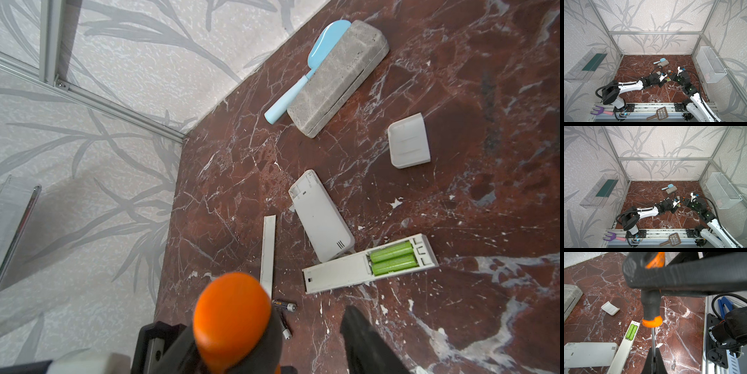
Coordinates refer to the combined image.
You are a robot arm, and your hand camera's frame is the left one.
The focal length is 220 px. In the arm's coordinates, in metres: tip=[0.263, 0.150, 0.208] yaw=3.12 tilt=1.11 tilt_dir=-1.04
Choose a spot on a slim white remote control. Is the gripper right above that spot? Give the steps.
Slim white remote control: at (335, 273)
Spot straight below the gripper: (416, 298)
Offset right in the image: about -0.075 m
Offset up in the image: about 0.025 m
Image right, in the arm's axes = (cos(yaw), sin(yaw)) = (cos(3.12), sin(3.12)) = (-1.000, 0.022)
Image up, in the arm's axes = (-sin(yaw), cos(yaw)) = (-0.022, -1.000)
Move = offset right * image right + offset up * image up = -0.075 * (-1.000, 0.022) + 0.025 * (-0.022, -1.000) = (0.074, -0.027) m
New position = tip + move = (0.263, 0.150) + (0.074, -0.027) = (0.337, 0.123) m
Length of the move = sqrt(0.074^2 + (-0.027)^2) = 0.079 m
Lined up (within 0.02 m)? 0.079 >= 0.02, so no
